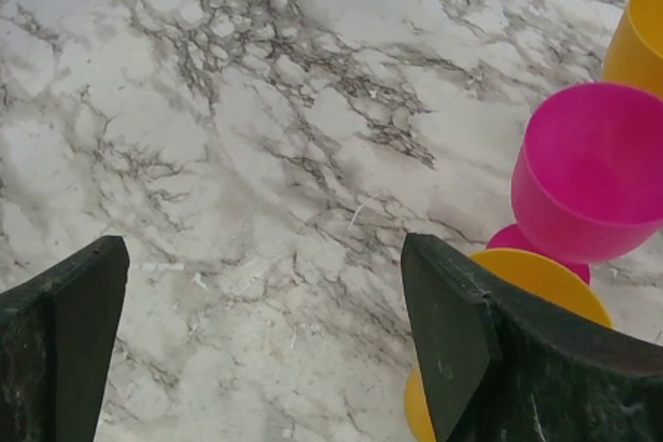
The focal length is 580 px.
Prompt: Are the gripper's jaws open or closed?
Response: Open

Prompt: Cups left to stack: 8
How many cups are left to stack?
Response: There are 8 cups left to stack.

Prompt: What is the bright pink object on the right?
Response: A plastic cup

Prompt: Along the approach direction, how far must the gripper still advance to reach the empty pink plastic cup at (609, 171)?
Response: ~130 millimeters

Prompt: Left or right of the claw is the empty pink plastic cup at (609, 171)?
Response: right

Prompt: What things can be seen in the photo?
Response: Pink and yellow cups, dark gripper jaws, a marbled surface

